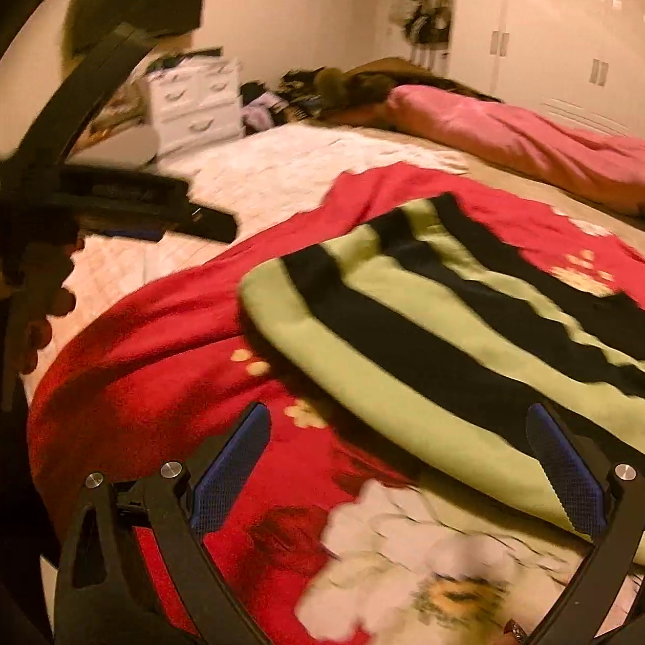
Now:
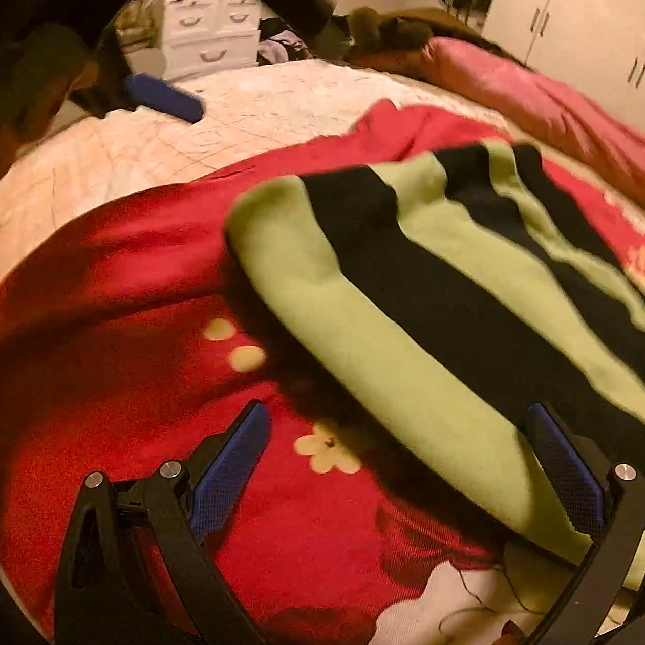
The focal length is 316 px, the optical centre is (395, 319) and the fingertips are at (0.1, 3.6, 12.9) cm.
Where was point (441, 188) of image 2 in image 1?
[375, 246]
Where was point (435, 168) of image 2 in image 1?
[368, 234]
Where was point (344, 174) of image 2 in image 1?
[307, 251]
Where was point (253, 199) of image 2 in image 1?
[250, 277]
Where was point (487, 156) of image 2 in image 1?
[405, 216]
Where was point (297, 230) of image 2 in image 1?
[280, 291]
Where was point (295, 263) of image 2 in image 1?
[281, 312]
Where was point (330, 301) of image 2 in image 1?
[305, 333]
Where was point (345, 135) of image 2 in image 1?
[316, 209]
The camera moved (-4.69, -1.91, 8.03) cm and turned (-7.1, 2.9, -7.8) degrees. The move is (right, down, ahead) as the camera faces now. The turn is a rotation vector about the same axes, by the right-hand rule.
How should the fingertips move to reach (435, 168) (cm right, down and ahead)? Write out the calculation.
Same point in image 1: (368, 234)
Lens distortion: significant, but it mostly cancels in the depth
With the camera's turn undone = (368, 234) rotated by (7.1, -2.9, 7.8) degrees = (365, 186)
Parallax in x = 365 - 435 = -70 px
Pixels from centre = 365 - 395 = -30 px
Depth = (focal length · move right - pixels from centre · move ahead) / parallax = (316 · (-4.69) - (-30) · 8.03) / (-70) = (-1482.04 - (-240.9)) / (-70) = -1241.14 / (-70) = 17.7 cm
Right of the camera ≈ 2.4 cm
Down from the camera ≈ -9.3 cm
From the fingertips = (right, down, depth) - fingertips = (2.4, -9.3, 17.7) - (0.1, 3.6, 12.9) = (2.3, -12.9, 4.8) cm
Would closing now pinch that exact spot? no
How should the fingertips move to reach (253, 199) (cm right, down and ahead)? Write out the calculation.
Same point in image 1: (250, 277)
Lens distortion: too large to triangulate
Depth by eye ≈ 11.9 cm
Right of the camera ≈ -6.1 cm
Down from the camera ≈ -5.2 cm
From the fingertips = (right, down, depth) - fingertips = (-6.1, -5.2, 11.9) - (0.1, 3.6, 12.9) = (-6.2, -8.8, -1.0) cm
Would closing now pinch that exact spot? no
